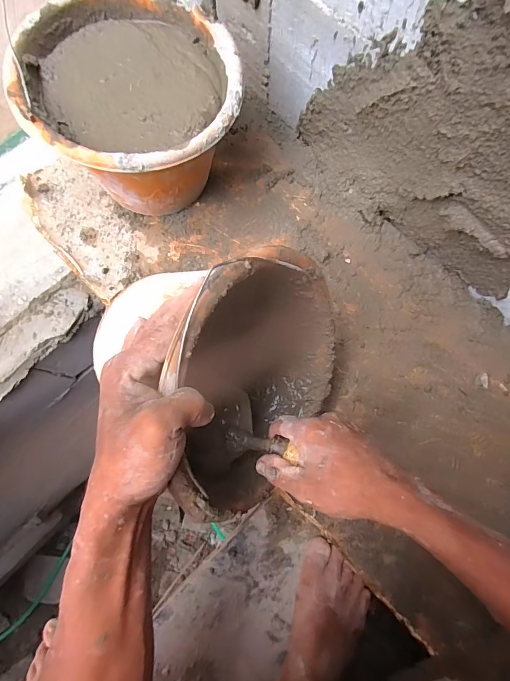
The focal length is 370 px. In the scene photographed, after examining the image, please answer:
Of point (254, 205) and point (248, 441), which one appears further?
point (254, 205)

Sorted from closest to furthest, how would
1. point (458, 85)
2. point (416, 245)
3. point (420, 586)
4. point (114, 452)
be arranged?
point (114, 452) < point (458, 85) < point (420, 586) < point (416, 245)

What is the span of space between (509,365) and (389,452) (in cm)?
22.0

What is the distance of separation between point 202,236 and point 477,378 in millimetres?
440

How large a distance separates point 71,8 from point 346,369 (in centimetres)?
55.2

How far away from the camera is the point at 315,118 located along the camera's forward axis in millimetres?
532

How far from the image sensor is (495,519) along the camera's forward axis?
1.620 ft

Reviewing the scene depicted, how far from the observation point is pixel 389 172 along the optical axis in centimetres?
49.1

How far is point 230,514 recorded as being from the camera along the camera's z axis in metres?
0.339

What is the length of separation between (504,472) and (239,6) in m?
0.720

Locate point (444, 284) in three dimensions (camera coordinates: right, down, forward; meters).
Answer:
(0.281, -0.083, 0.548)

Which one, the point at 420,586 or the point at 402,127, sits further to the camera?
the point at 420,586

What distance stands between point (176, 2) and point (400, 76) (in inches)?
10.92

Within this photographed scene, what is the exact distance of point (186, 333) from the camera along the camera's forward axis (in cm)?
23.8

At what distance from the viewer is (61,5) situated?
1.386 feet

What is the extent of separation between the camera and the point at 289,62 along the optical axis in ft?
1.660

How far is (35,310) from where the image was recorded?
0.710m

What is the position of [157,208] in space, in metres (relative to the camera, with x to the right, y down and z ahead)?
(-0.137, -0.185, 0.522)

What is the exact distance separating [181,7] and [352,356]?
18.82 inches

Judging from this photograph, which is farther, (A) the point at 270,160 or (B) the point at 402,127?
(A) the point at 270,160

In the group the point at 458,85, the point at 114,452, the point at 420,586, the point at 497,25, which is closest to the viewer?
the point at 114,452

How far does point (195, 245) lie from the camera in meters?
0.546

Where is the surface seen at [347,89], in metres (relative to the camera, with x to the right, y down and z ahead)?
(0.114, -0.311, 0.454)
